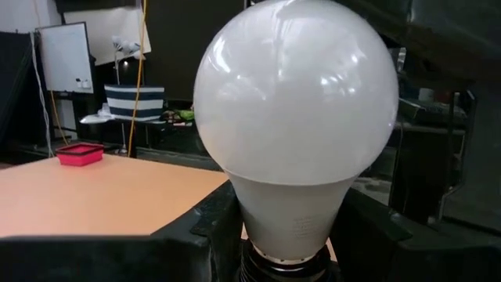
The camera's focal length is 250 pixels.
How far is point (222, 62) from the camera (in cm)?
6.2
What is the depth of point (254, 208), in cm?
7.3
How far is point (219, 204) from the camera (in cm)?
7.5
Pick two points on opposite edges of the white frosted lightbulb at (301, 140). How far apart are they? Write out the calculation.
Real size: about 4.9 cm
Opposite edges: (202, 140), (387, 140)
Size in the image = 387 - 202 = 185 px
